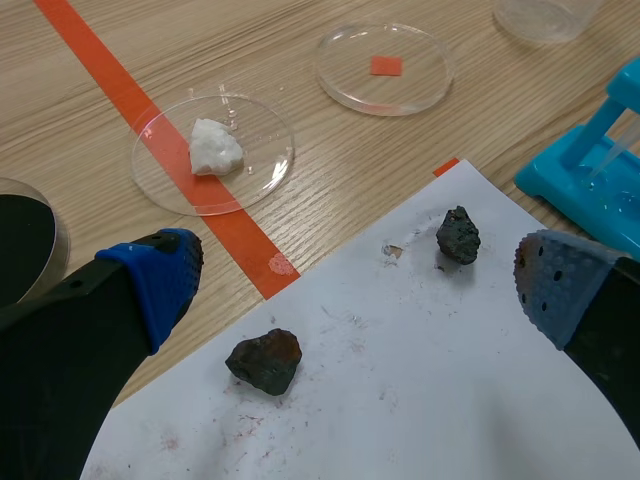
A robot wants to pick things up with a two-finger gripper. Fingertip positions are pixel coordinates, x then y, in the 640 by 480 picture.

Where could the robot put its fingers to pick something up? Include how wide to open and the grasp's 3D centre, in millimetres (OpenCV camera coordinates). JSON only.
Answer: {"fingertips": [[415, 256], [485, 234]], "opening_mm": 39, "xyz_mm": [62, -1, 190]}

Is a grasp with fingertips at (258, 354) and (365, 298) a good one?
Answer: No

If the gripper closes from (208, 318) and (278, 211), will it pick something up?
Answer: No

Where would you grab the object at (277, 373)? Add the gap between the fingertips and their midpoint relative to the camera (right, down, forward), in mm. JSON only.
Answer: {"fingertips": [[203, 388], [322, 334]], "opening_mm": 52, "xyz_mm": [-24, 46, 160]}

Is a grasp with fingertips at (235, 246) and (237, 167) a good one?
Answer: No

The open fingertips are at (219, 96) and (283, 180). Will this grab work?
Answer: No

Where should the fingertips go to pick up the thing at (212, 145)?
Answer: [[170, 162], [259, 141]]

